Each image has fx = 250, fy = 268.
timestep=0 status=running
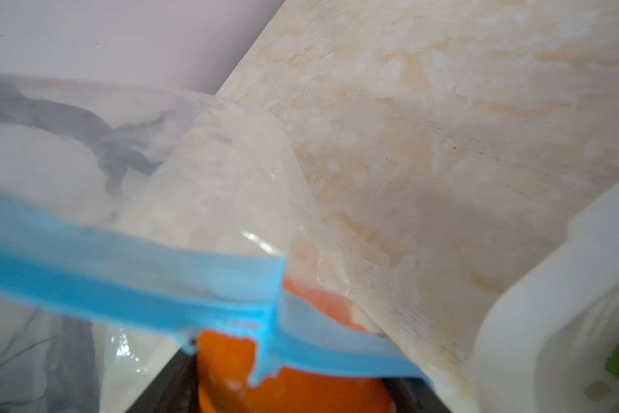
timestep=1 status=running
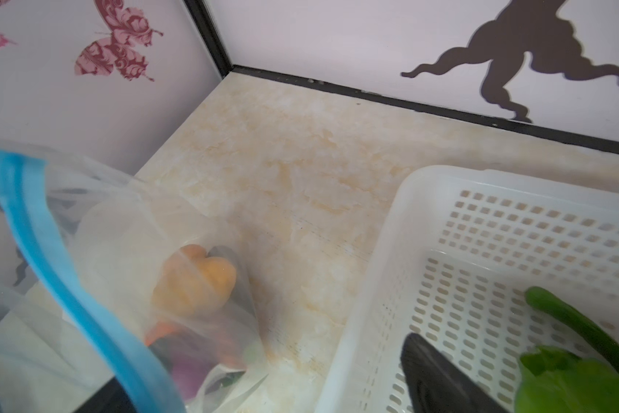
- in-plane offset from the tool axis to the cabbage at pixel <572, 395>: Right by 0.184 m; down by 0.083 m
